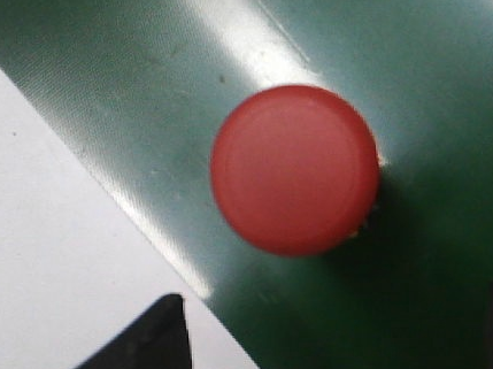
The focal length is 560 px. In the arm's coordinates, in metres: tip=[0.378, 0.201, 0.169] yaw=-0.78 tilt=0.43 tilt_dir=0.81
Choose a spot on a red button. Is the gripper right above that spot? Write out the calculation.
Red button: pixel (293, 159)
Spot straight below the gripper: (347, 286)
Error right in the image: about -0.009 m
Error up in the image: about 0.035 m
Image right, in the arm's axes = (cos(yaw), sin(yaw)) = (cos(-0.78), sin(-0.78)) = (0.711, -0.703)
Image up, in the arm's axes = (-sin(yaw), cos(yaw)) = (0.703, 0.711)
Move = error right * image right + error up * image up = -0.009 * (0.711, -0.703) + 0.035 * (0.703, 0.711) = (0.018, 0.031) m
New position = tip + move = (0.378, 0.201) + (0.018, 0.031) = (0.396, 0.232) m
Distance to move = sqrt(0.018^2 + 0.031^2) = 0.036 m
Lined up (within 0.02 m)? 0.036 >= 0.02, so no
